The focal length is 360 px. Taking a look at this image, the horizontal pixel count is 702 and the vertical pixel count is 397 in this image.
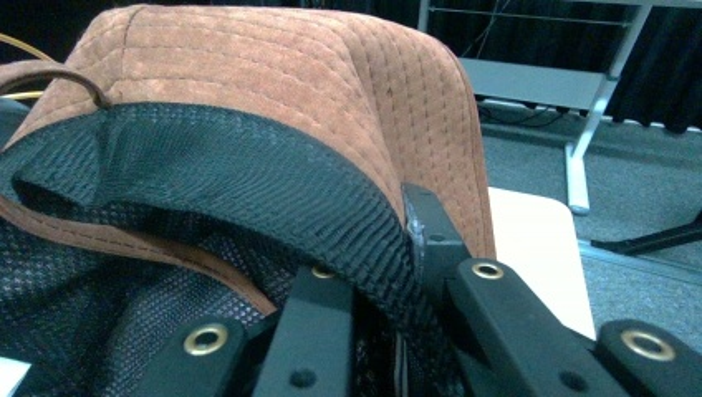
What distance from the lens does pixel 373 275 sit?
0.070 m

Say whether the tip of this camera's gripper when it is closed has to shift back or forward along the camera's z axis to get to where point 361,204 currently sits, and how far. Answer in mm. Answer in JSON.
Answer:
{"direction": "back", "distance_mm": 38}

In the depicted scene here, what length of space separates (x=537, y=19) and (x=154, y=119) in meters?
1.892

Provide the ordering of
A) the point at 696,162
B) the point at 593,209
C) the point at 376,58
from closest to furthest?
1. the point at 376,58
2. the point at 593,209
3. the point at 696,162

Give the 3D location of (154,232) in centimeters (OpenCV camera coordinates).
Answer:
(-5.3, 0.9, 9.7)

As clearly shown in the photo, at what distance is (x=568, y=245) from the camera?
407mm

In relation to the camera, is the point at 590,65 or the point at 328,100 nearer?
the point at 328,100

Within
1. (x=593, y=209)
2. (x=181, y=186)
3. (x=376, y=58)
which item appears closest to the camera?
(x=181, y=186)

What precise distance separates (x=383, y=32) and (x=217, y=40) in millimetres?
62

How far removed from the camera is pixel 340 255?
7.0 centimetres

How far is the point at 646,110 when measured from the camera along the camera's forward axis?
1.751 metres

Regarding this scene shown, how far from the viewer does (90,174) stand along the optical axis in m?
0.082

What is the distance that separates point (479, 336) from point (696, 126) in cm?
238.3

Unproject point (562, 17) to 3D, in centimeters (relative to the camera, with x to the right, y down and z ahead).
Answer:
(91.3, -78.1, 154.1)

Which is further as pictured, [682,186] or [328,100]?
[682,186]

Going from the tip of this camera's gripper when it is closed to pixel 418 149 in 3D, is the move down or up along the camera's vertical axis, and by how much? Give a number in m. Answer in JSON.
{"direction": "up", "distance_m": 0.024}

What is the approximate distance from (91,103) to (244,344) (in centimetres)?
7.0

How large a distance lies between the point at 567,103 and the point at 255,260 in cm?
171.3

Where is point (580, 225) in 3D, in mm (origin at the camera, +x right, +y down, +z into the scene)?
(822, 99, 1280)

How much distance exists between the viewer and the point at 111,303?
0.105 meters

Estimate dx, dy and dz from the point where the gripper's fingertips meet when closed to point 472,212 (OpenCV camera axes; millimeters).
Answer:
(39, -1, 29)

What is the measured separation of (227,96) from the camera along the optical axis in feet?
0.279

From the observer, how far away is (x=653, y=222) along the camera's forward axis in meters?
1.294

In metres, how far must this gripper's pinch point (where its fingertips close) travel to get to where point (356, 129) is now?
0.033

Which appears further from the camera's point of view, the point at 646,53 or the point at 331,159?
the point at 646,53

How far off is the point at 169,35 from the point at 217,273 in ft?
0.218

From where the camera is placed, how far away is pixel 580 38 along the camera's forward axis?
1.587 m
